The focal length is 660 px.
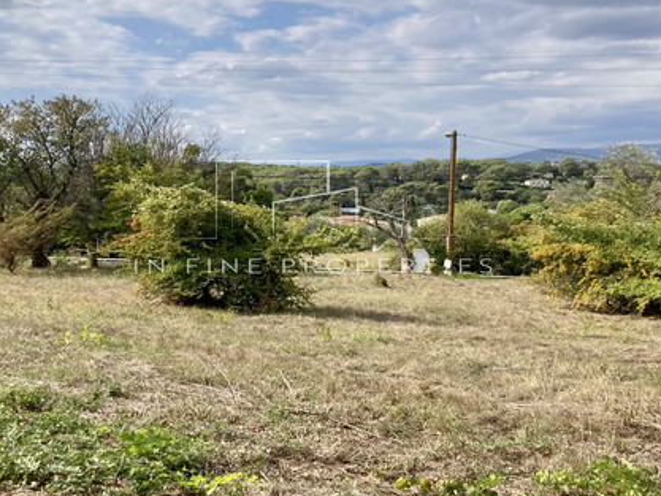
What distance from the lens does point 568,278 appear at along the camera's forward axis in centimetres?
1619

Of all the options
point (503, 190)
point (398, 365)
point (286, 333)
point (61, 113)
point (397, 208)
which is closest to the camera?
point (398, 365)

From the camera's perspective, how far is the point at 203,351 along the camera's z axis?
25.9ft

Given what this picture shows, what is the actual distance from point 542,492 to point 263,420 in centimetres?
213

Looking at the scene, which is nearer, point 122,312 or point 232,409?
point 232,409

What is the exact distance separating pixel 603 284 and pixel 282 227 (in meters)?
7.29

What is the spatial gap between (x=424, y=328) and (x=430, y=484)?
752 cm

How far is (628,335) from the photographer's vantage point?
12094 millimetres

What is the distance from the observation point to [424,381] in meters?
7.01

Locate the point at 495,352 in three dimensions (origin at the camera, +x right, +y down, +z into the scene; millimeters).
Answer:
(2245, 1419, 9137)

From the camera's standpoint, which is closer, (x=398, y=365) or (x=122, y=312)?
(x=398, y=365)

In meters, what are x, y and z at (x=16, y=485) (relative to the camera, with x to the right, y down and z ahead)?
(-1.70, 1.28, 3.59)

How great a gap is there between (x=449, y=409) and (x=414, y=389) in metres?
0.80

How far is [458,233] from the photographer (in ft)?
100

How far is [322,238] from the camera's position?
502 inches

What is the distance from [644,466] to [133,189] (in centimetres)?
1177

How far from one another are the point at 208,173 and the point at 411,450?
25522 mm

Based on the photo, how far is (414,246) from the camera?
31.8 metres

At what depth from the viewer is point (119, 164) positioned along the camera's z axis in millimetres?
22368

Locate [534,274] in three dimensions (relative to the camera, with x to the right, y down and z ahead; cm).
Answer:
(525, 68, 1714)

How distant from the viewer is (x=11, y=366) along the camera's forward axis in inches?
244

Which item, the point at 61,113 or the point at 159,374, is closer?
the point at 159,374

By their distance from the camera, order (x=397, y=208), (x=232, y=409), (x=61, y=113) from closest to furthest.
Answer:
(x=232, y=409) < (x=61, y=113) < (x=397, y=208)
